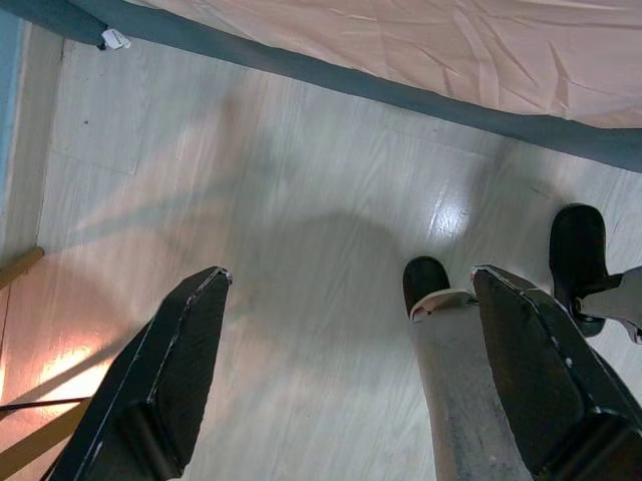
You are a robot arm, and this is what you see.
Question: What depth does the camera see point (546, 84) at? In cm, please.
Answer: approximately 32.0 centimeters

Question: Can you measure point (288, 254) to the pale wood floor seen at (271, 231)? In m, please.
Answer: approximately 0.044 meters

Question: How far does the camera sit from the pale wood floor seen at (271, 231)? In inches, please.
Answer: approximately 25.8 inches

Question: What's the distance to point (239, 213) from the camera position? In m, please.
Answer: approximately 0.659 meters

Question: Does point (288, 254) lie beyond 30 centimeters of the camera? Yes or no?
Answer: yes

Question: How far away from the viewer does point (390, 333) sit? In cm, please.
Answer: approximately 65.4 centimeters

